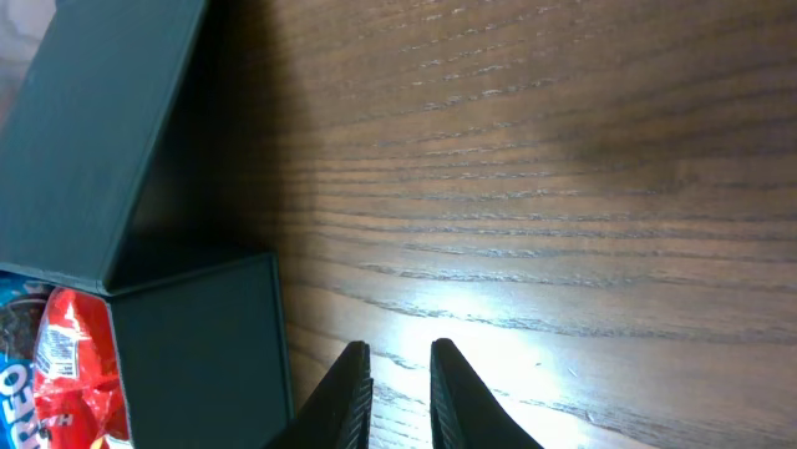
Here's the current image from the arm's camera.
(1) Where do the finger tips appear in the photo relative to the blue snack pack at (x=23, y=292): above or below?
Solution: below
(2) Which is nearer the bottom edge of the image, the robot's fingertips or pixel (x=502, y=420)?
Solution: pixel (x=502, y=420)
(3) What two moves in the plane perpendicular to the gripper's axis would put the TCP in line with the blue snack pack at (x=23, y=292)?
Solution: left: 21.8 cm; down: 6.3 cm
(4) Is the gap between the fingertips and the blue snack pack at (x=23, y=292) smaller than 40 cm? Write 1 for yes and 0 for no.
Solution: 1
